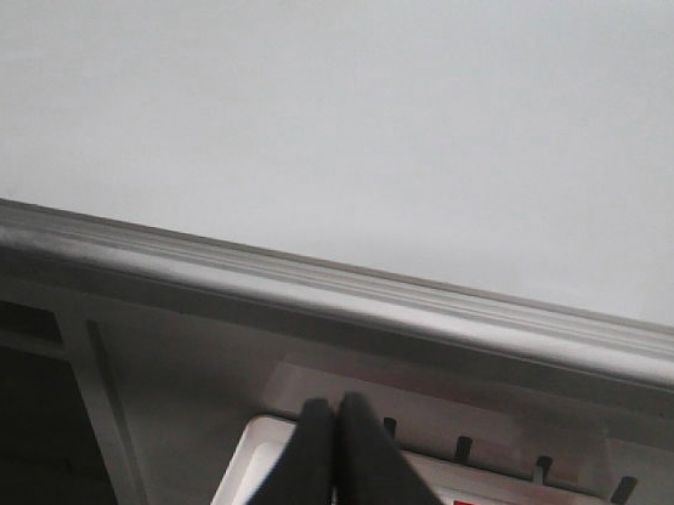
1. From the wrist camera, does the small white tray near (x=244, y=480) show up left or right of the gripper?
Left
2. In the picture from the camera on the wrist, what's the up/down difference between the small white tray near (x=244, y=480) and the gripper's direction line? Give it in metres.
Down by 0.149 m
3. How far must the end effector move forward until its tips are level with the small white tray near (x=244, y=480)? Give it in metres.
0.171 m
